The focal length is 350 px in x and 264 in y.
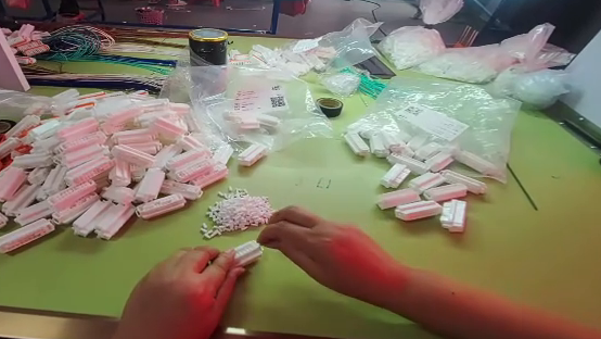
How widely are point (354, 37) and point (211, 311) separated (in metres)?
0.670

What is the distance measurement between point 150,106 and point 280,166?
8.66 inches

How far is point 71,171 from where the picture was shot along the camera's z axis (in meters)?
0.382

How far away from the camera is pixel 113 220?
380 millimetres

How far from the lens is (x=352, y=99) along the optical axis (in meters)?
0.709

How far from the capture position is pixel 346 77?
2.364 ft

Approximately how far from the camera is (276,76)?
2.356ft

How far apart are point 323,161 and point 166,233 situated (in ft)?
0.866

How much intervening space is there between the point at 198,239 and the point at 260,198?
102 millimetres

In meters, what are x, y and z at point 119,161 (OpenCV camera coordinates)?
(-0.230, -0.012, 0.419)

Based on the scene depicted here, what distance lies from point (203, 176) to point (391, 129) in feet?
1.004

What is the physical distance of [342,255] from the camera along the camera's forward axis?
0.323 m

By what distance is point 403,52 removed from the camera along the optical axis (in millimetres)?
862

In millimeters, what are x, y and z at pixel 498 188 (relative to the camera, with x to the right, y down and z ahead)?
(264, 27, 556)

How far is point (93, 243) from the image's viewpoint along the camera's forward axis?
374mm

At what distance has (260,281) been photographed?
1.223ft

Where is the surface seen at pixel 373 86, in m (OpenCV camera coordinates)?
(0.148, -0.232, 0.749)
